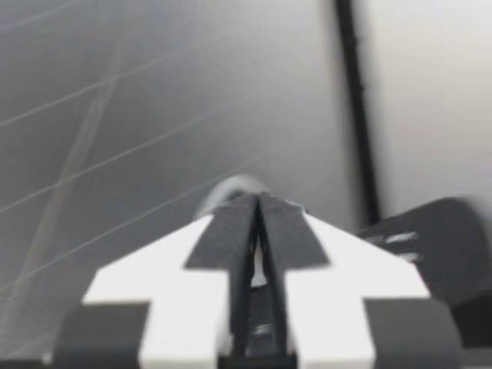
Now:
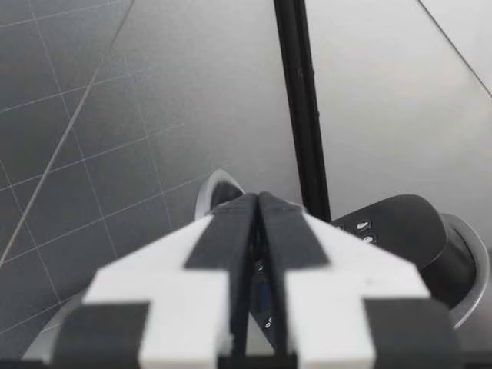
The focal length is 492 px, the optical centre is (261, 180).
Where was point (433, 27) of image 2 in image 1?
out of view
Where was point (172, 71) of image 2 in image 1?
[207, 52]
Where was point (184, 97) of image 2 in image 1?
[222, 80]
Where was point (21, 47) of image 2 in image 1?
[37, 40]
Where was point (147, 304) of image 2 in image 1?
on the gripper
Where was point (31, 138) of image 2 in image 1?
[57, 137]
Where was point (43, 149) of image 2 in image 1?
[71, 148]
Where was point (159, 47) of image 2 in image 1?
[190, 26]
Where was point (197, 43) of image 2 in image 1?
[233, 18]
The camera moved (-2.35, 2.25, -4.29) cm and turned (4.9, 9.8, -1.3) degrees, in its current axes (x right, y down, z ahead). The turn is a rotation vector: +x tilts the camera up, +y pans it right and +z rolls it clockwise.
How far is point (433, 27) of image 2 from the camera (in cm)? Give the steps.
Same point in image 1: out of view, so can't triangulate
Depth: about 49.7 cm
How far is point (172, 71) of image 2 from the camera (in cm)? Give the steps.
Same point in image 1: (207, 52)
Lens distortion: small
Without the rotation = (207, 52) rotated by (-4.9, -9.8, 1.3) degrees = (124, 90)
Shift in x = 124 - 172 = -48 px
Pixels from centre = 124 - 261 = -137 px
Depth = (focal length * move right - pixels from centre * move ahead) / shift = (492 * (-2.35) - (-137) * (-4.29)) / (-48) = (-1156.2 - 587.73) / (-48) = -1743.93 / (-48) = 36.3 cm
